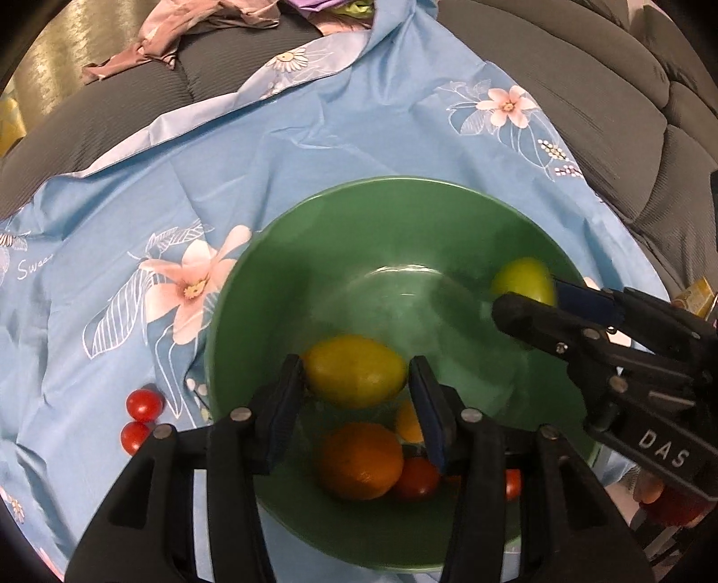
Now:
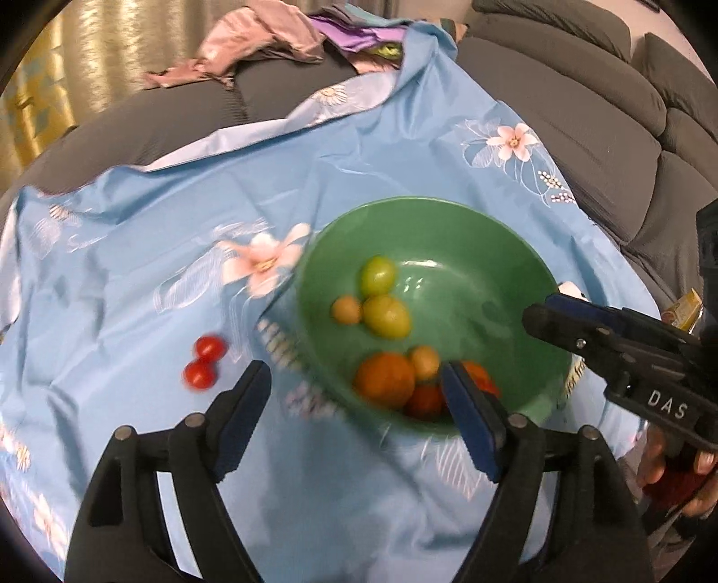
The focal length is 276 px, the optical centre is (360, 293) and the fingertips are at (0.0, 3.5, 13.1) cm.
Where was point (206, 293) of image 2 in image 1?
[133, 334]
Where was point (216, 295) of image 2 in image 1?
[142, 336]
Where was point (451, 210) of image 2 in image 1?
[436, 191]
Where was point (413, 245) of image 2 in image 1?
[389, 242]
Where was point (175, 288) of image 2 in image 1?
[101, 328]
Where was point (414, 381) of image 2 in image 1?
[403, 453]
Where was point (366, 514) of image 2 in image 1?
out of view
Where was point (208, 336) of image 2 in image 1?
[141, 390]
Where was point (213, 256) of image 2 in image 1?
[137, 283]
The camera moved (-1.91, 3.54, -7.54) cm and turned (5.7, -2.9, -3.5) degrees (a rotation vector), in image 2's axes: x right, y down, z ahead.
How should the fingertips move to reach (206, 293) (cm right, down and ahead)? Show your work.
Same point in image 1: (133, 334)
Lens distortion: too large to triangulate
Depth by eye ≈ 24.6 cm
Right of the camera ≈ -15.4 cm
Down from the camera ≈ 0.1 cm
From the fingertips = (right, down, depth) − fingertips = (-15.4, 0.1, 24.6) − (0.0, 3.5, 13.1) = (-15.4, -3.4, 11.5) cm
Between the fingers? no
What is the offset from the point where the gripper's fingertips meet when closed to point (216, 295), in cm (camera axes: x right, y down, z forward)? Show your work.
Same point in image 1: (142, 336)
Lens distortion: too large to triangulate
Depth by eye ≈ 24.7 cm
Right of the camera ≈ -14.3 cm
Down from the camera ≈ 0.2 cm
From the fingertips = (right, down, depth) − fingertips = (-14.3, 0.2, 24.7) − (0.0, 3.5, 13.1) = (-14.3, -3.3, 11.6) cm
Between the fingers? no
